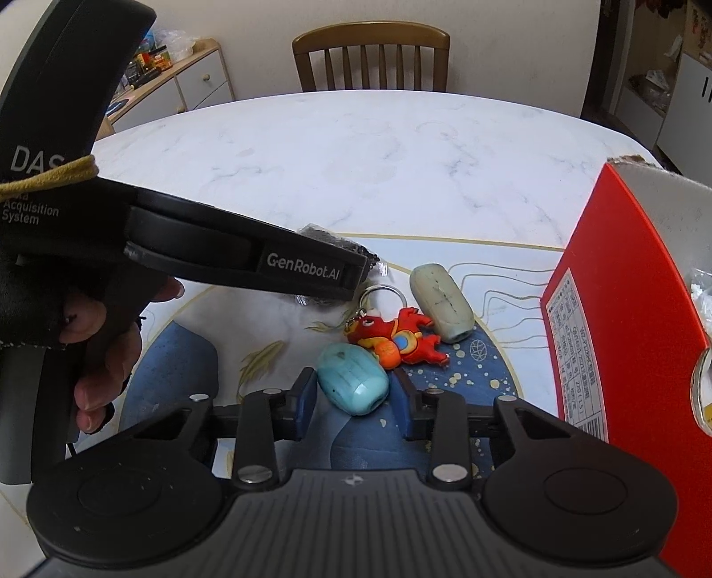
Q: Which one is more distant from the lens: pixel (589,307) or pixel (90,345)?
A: The more distant is pixel (589,307).
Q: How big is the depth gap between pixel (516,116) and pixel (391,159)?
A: 4.5 centimetres farther.
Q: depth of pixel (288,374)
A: That's 16.8 centimetres.
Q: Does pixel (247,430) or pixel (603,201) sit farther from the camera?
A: Pixel (603,201) is the farther one.
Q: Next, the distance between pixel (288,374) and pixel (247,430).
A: It's about 9.6 centimetres.
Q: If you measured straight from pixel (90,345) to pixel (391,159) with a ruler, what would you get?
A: ~26.1 centimetres
